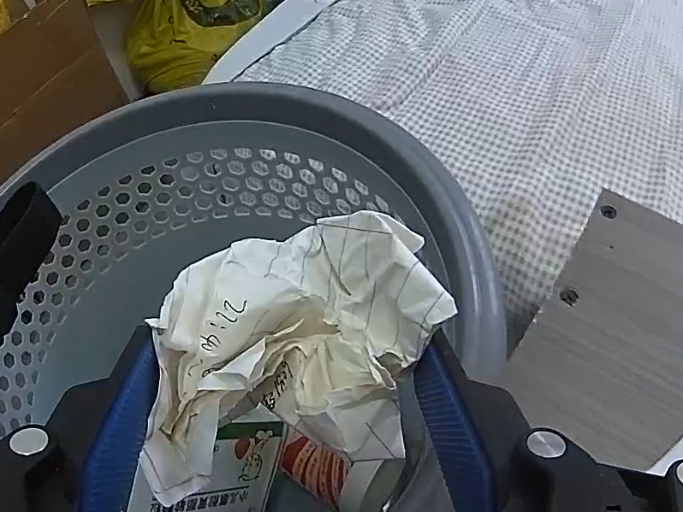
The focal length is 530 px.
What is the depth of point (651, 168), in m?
0.315
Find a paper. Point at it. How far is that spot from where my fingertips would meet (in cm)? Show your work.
Where the fingertips would meet: at (293, 364), depth ≈ 12.9 cm
Paper: at (308, 328), depth ≈ 11.5 cm
Forward = object depth − fingertip depth = 11.5 − 12.9 = -1.4 cm
Right of the fingertips ≈ 0.3 cm
Down from the fingertips ≈ -1.2 cm
Distance = √(forward² + right² + down²) = √((-1.4)² + 0.3² + (-1.2)²) = 1.9 cm
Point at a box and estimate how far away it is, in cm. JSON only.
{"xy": [37, 81], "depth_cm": 85.2}
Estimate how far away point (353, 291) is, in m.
0.115
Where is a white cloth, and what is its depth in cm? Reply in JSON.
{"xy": [584, 27], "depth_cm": 43.7}
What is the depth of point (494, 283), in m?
0.165
